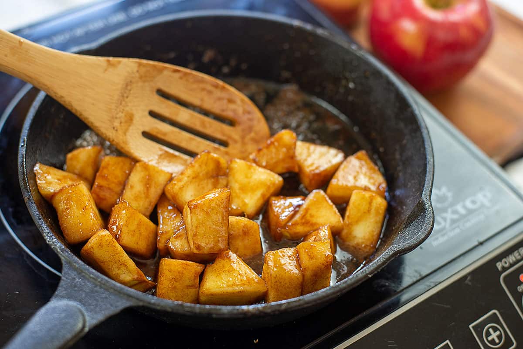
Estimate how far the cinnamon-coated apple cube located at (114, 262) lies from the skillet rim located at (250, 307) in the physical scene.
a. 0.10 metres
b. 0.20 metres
a
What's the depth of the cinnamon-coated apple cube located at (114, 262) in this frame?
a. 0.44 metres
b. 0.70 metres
a
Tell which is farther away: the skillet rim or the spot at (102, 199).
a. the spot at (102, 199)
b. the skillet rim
a
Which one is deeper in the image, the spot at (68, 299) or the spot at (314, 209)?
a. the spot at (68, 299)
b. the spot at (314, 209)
b
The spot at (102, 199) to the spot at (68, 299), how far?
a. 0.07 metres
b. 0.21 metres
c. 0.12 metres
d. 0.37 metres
c
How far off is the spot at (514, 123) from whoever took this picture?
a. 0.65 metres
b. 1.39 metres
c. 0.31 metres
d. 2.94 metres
a
